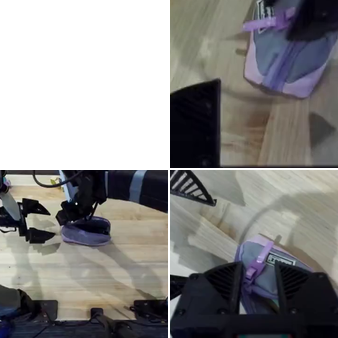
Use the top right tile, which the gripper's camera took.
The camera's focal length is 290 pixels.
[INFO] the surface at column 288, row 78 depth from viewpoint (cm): 27.7
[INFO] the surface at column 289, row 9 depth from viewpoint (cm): 23.1
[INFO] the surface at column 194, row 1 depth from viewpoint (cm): 33.6
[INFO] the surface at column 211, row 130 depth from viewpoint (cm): 12.3
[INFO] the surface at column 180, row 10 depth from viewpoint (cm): 32.8
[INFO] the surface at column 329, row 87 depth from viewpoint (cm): 31.5
